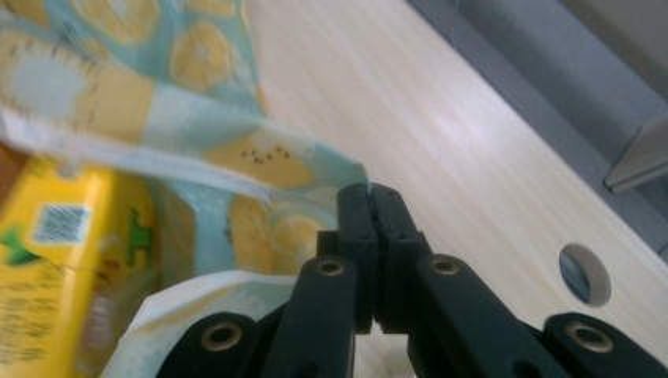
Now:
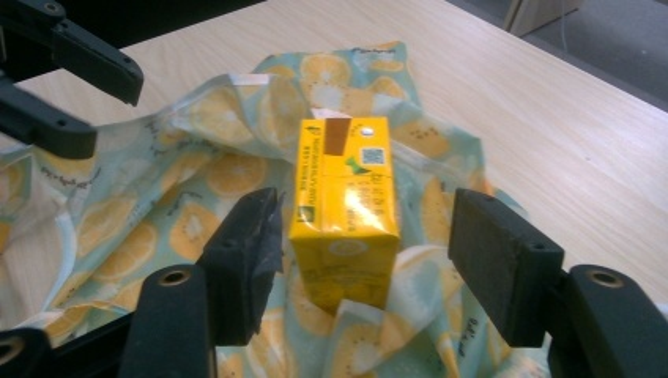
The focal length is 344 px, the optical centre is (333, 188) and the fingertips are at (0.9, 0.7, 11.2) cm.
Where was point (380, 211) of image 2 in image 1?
[37, 353]
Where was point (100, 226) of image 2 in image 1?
out of view
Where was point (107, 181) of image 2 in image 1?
out of view
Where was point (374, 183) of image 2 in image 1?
[41, 287]
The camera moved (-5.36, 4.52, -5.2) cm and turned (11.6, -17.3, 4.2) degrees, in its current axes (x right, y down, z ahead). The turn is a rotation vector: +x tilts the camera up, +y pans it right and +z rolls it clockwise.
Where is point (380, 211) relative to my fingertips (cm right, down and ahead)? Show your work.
In image 1: (37, 353)
Lens distortion: small
Corrected for the turn = (37, 353) rotated by (-11.6, 17.3, -4.2) degrees = (175, 424)
Parallax in y = 424 − 211 = 213 px
Pixels from centre = 424 − 188 = 236 px
Depth = (focal length × move down − pixels from centre × move ahead) ÷ parallax = (344 × 4.52 − 236 × (-5.2)) ÷ 213 = (1554.88 − (-1227.2)) ÷ 213 = 2782.08 ÷ 213 = 13.1 cm
Right of the camera = (x − centre x) × depth ÷ focal length = (380 − 333) × 13.1 ÷ 344 = 1.8 cm
Down from the camera = (y − centre y) × depth ÷ focal length = (211 − 188) × 13.1 ÷ 344 = 0.9 cm
Offset = (right, down, depth) − fingertips = (1.8, 0.9, 13.1) − (0.9, 0.7, 11.2) = (0.9, 0.2, 1.9) cm
Would the fingertips close on that exact spot? no
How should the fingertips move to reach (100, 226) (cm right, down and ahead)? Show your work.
In image 1: out of view, so can't triangulate
Depth ≈ 24.4 cm
Right of the camera ≈ -16.7 cm
Down from the camera ≈ 2.7 cm
Offset = (right, down, depth) − fingertips = (-16.7, 2.7, 24.4) − (0.9, 0.7, 11.2) = (-17.6, 2.0, 13.2) cm
Would the fingertips close on that exact spot? no
